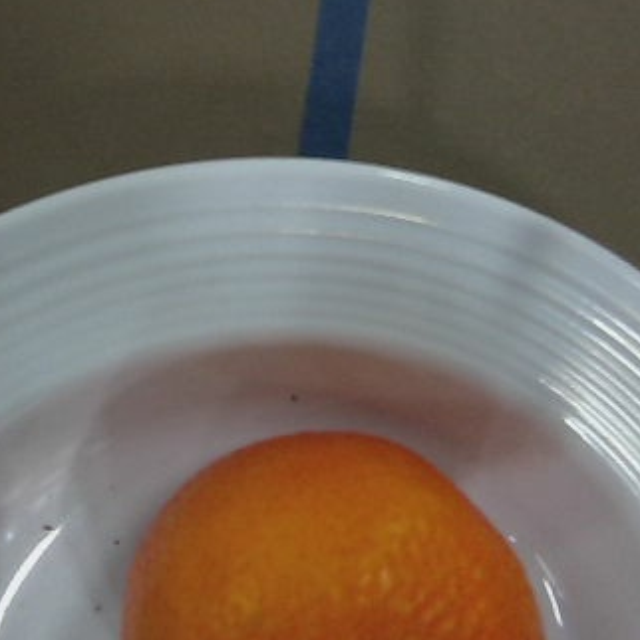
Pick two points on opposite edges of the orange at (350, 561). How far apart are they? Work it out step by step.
Actual span ≈ 6.5 cm
Edges: (136, 561), (517, 561)
Apparent span = 517 − 136 = 381 px
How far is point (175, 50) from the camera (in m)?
0.176
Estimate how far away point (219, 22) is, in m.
0.177
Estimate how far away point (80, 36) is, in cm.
17.5
